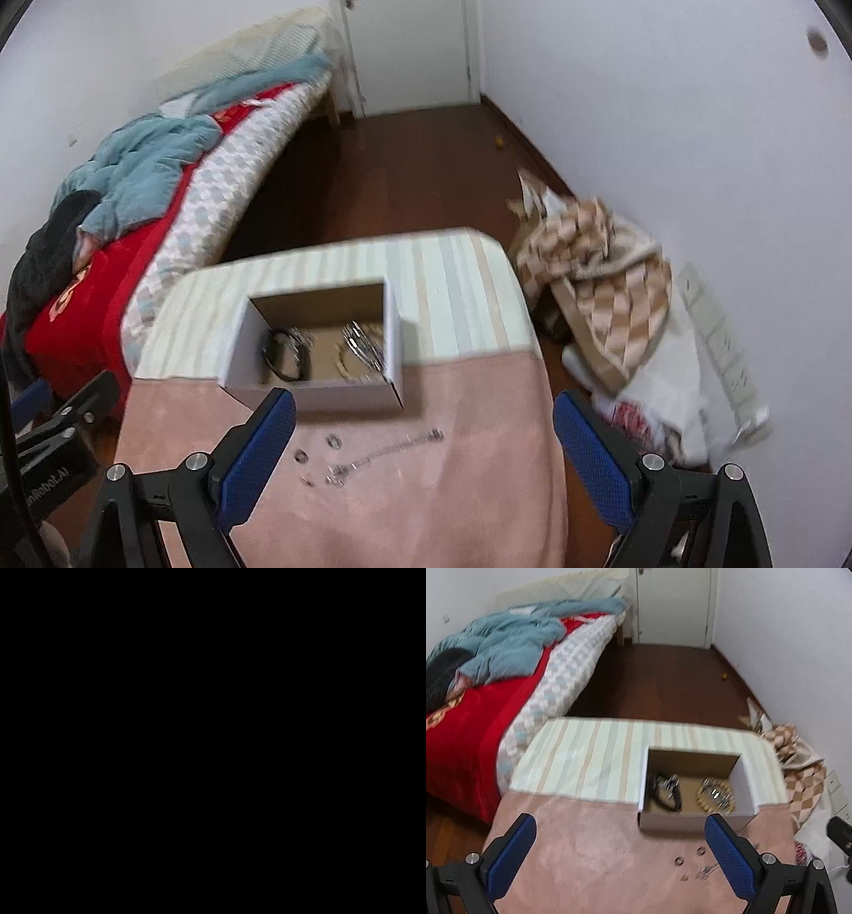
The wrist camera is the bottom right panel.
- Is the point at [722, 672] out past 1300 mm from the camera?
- Yes
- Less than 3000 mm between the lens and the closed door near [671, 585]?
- Yes
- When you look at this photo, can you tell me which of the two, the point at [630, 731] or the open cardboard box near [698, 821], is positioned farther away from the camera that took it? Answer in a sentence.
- Comparing the open cardboard box near [698, 821] and the point at [630, 731], the more distant object is the point at [630, 731].
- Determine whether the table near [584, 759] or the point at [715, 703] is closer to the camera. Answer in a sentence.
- In this photo, of the table near [584, 759] and the point at [715, 703], the one closer to the camera is the table near [584, 759].
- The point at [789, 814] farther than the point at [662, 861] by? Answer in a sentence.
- From the viewpoint, the point at [789, 814] is farther than the point at [662, 861] by approximately 49 mm.
